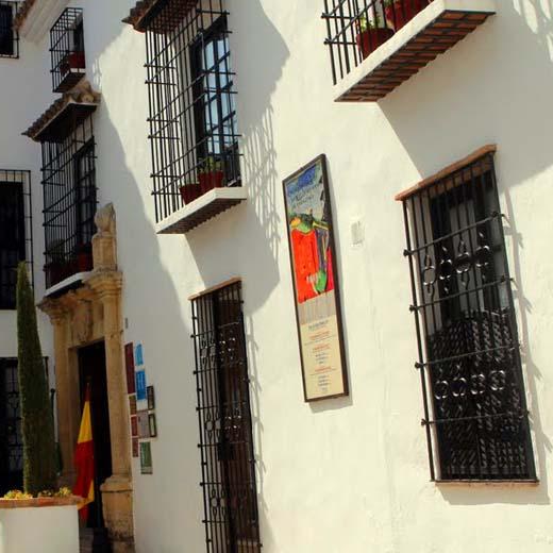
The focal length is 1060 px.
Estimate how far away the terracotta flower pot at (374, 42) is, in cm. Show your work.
Edges: (361, 57), (394, 30)
Physical span ≈ 24.4 cm
Span in the image = √((394 - 361)² + (57 - 30)²) = 43 px
Distance from the camera = focal length · physical span / span in the image = 1060 · 24.4 / 43 = 601.5 cm
